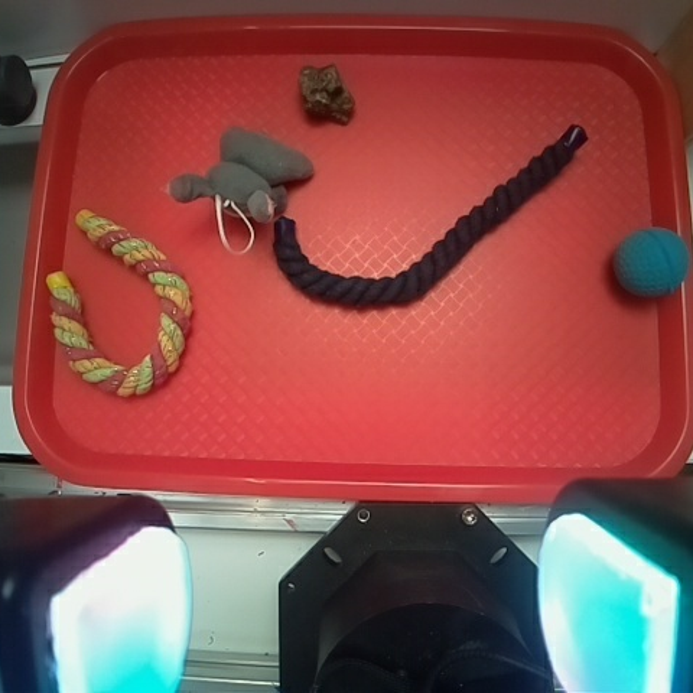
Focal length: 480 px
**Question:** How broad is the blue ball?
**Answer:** 1.6 inches.

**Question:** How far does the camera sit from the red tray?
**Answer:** 11.1 inches.

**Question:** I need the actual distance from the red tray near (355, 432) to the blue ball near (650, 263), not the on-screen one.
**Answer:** 7.5 inches.

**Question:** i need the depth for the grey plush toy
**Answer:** 10.4 inches.

